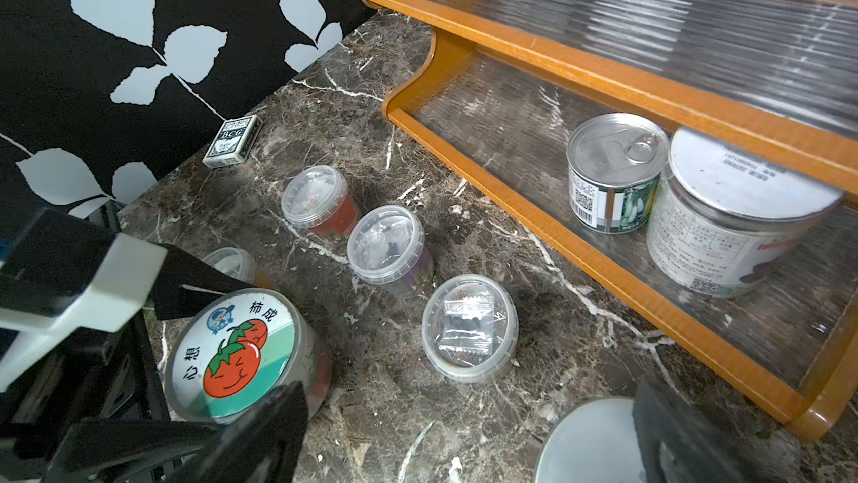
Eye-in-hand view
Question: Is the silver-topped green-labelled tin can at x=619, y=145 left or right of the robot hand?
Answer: Right, no doubt.

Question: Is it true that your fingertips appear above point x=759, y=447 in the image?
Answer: Yes.

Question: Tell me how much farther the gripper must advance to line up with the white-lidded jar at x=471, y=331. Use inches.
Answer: Approximately 4.6 inches.

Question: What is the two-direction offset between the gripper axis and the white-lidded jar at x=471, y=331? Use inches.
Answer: Go 0.1 inches right and 3.8 inches down.

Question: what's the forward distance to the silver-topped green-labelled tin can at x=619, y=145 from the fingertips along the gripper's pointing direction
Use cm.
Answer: I'd say 20.1 centimeters.

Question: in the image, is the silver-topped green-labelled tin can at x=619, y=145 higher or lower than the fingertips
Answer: The silver-topped green-labelled tin can at x=619, y=145 is higher in the image.

